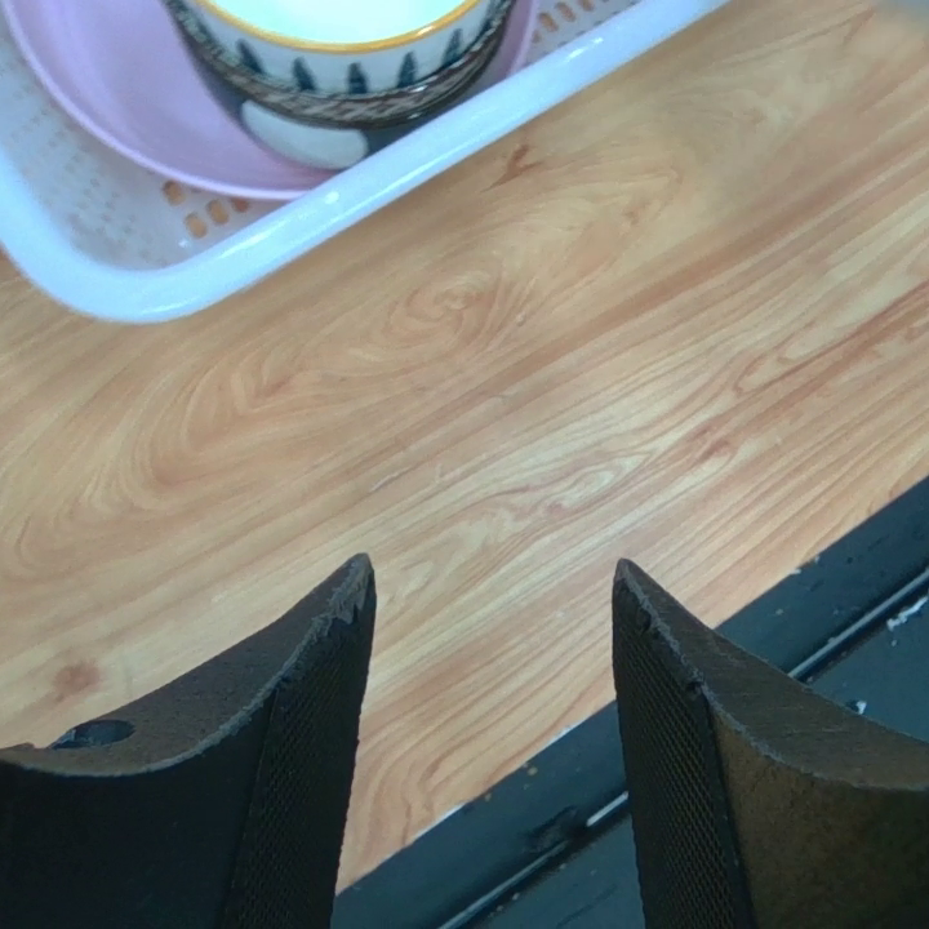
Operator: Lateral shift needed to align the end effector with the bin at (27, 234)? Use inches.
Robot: left: 4.8
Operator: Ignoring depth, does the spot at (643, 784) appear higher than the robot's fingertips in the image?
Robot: no
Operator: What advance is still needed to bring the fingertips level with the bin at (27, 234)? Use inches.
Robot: 4.1
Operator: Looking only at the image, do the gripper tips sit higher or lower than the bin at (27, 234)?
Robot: lower
